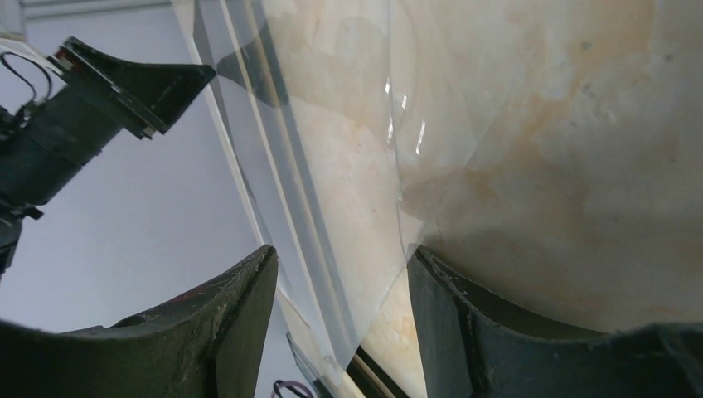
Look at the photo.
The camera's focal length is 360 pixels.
distance from camera to pixel <618, 235> (metres)?
Answer:
0.074 m
does pixel <492, 280> sit further than 0.07 m away from the lens
Write 1 for yes and 0 for no.
Answer:
1
Could you estimate how far pixel <553, 178> is from the camera (metres)?
Answer:
0.084 m
In this picture, how far from the camera is pixel <349, 127> (metres)?
Answer:
0.171 m
How far does the camera sit from pixel <609, 205> (metres)?
Answer:
0.074 m
What is the depth value of pixel <84, 207> (metres)?
Answer:
0.640 m
Where along the depth axis is pixel <293, 186>, counting from the camera (metres)?
Answer:
0.293 m
